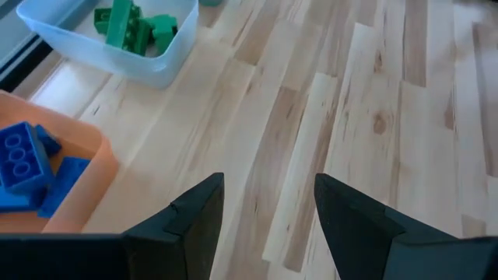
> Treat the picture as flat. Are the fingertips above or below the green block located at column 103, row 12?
below
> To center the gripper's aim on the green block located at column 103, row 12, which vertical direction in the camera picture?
up
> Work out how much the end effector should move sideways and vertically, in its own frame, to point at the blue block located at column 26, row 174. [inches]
8.4 to the left, then 1.9 down
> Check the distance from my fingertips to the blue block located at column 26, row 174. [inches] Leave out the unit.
9.6
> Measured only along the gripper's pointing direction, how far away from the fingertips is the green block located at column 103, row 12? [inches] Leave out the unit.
11.7
